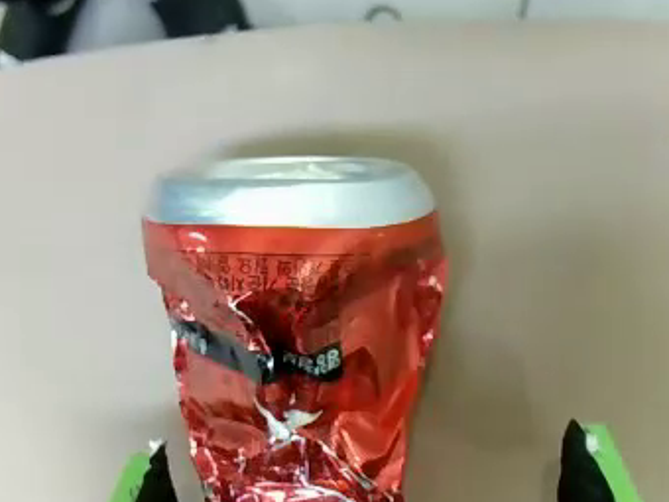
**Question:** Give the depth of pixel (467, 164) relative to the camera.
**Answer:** 15.0cm

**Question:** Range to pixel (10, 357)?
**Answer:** 16.9cm

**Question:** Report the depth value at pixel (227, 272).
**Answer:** 11.4cm

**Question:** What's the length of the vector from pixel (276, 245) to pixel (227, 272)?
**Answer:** 0.9cm

